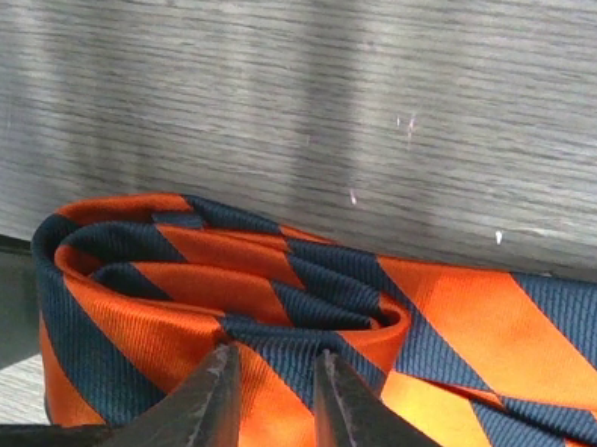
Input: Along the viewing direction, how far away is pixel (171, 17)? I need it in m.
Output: 0.153 m
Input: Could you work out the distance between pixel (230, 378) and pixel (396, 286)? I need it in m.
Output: 0.049 m
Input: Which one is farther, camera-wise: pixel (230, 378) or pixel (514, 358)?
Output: pixel (514, 358)
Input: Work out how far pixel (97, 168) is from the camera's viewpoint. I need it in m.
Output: 0.182 m
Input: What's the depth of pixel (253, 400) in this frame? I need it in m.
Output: 0.143 m
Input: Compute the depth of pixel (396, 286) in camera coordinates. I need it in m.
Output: 0.156 m
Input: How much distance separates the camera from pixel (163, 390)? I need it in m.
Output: 0.145 m
